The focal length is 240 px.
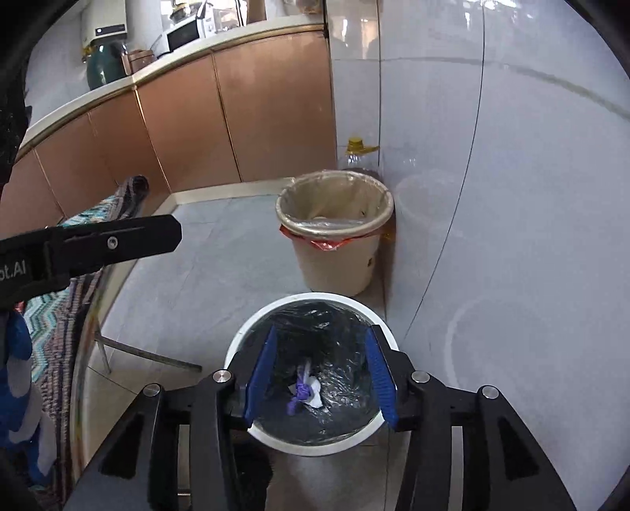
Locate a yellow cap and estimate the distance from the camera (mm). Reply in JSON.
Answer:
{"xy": [355, 144], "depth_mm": 631}

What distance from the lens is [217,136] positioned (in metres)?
0.882

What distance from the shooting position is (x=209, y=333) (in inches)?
25.28

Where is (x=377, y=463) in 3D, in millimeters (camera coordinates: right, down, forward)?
(119, 419, 383)

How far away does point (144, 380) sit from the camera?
1.719 ft

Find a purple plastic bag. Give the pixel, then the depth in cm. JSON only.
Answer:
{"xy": [299, 391], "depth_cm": 43.4}

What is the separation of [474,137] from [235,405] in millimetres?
234

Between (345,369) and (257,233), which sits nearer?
(345,369)

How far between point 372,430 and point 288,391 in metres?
0.233

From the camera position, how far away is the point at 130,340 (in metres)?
0.619

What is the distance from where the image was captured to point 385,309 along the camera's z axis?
66.0 centimetres

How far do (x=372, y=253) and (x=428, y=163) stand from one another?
320 millimetres

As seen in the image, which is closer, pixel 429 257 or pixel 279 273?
pixel 429 257

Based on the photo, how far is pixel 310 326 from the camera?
1.368 ft

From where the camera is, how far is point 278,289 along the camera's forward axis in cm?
73.5

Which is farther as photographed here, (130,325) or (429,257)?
(130,325)

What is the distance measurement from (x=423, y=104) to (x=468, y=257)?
225 mm

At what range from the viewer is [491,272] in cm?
14.9

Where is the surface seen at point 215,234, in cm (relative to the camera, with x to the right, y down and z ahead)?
(-44.1, -13.6, 94.8)
